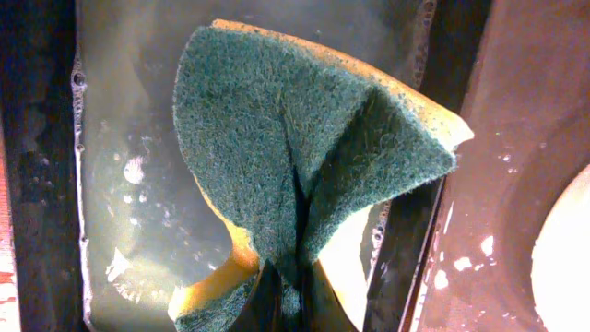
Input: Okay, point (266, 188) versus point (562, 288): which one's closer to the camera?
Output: Point (266, 188)
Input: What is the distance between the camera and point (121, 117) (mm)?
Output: Approx. 159 mm
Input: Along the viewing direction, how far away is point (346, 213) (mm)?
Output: Approx. 83 mm
